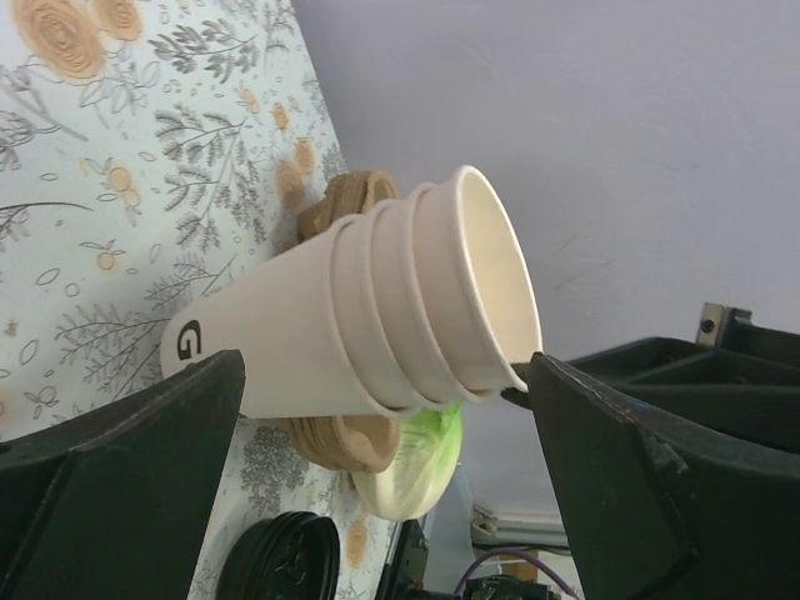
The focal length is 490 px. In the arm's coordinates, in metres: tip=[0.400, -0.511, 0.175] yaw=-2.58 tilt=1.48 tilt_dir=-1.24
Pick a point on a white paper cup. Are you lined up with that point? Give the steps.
White paper cup: at (484, 340)
Where the gripper would land if lowered vertically: (54, 403)
Offset right in the image ≈ 0.010 m
Offset up in the image ≈ 0.007 m
Image right, in the arm's axes = (cos(yaw), sin(yaw)) = (cos(-2.58), sin(-2.58)) = (-0.846, -0.533)
Image up, in the arm's axes = (-sin(yaw), cos(yaw)) = (0.533, -0.846)
Move = offset right × image right + offset up × image up = 0.010 × (-0.846, -0.533) + 0.007 × (0.533, -0.846) = (-0.005, -0.011) m
Target = tip + move = (0.400, -0.511) + (-0.005, -0.011) = (0.395, -0.522) m
Distance to move = √((-0.005)² + (-0.011)²) = 0.012 m
Lined up (within 0.02 m)? 0.012 < 0.02, so yes
